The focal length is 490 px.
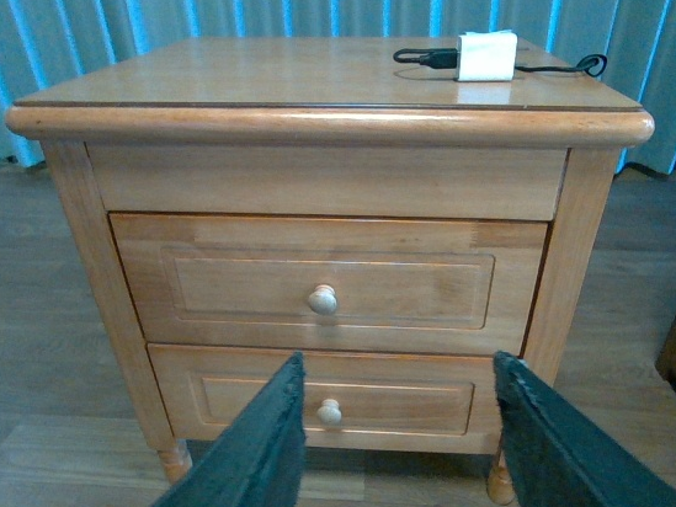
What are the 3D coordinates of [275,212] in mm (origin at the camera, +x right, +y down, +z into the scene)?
(-51, -34, 403)

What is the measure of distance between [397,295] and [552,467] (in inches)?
14.27

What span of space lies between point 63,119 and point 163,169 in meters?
0.08

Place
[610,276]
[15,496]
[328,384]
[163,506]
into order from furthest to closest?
[610,276], [15,496], [328,384], [163,506]

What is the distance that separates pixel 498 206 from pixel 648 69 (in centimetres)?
112.4

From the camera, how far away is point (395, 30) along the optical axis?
125.2 cm

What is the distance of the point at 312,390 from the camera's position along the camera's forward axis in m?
0.51

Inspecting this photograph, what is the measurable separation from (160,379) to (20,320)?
1.958 feet

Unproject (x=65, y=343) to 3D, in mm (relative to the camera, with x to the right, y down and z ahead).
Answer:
(-487, 162, 886)

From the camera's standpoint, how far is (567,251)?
39.4 centimetres

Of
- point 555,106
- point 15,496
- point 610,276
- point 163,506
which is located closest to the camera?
point 163,506

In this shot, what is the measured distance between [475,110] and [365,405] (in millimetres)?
319

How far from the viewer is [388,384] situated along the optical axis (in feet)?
1.62

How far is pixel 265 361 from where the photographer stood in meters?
0.49

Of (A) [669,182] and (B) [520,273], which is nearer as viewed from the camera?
(B) [520,273]

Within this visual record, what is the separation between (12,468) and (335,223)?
60.6 centimetres

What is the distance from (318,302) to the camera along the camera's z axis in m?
0.42

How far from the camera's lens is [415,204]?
0.39 m

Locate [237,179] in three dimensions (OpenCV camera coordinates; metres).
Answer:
(-0.079, -0.059, 0.388)

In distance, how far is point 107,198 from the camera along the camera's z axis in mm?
411

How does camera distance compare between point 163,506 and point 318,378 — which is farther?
point 318,378

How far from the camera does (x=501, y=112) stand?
1.107 ft

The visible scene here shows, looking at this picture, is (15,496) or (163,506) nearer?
(163,506)
